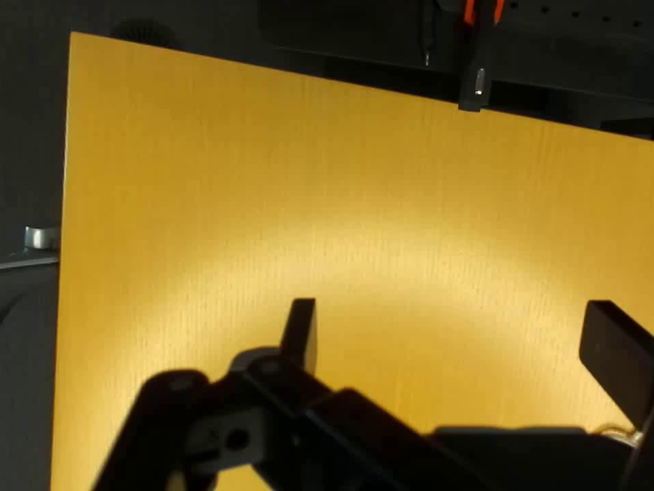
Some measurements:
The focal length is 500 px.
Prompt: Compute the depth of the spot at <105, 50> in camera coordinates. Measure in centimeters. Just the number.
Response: 43.1

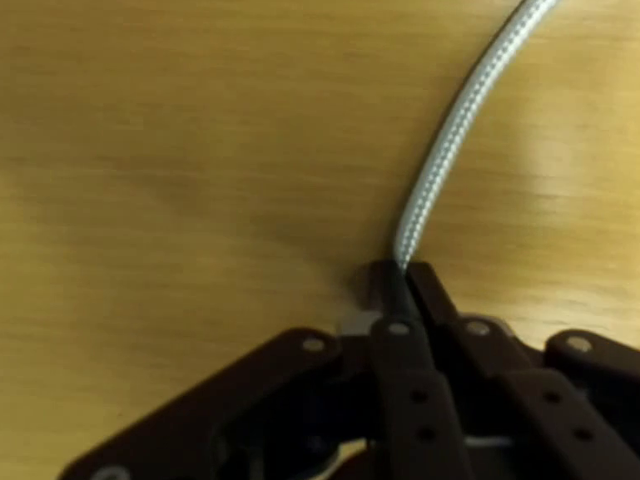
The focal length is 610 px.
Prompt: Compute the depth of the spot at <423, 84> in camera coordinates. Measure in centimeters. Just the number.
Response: 15.9

